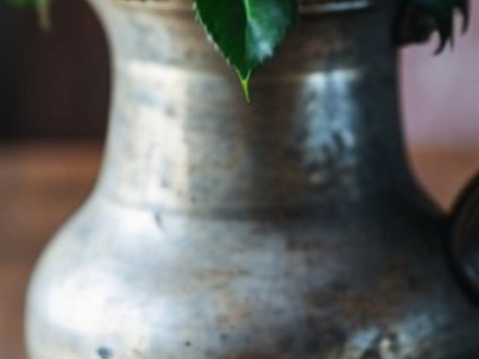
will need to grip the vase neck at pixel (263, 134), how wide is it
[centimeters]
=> Close to 8.0 centimeters.
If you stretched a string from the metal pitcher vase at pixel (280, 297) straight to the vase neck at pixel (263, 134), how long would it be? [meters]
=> I'd say 0.046 meters.
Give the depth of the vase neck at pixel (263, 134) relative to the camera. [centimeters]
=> Approximately 90.1 centimeters.
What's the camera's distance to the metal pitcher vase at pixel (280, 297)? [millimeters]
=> It's roughly 888 millimeters from the lens.
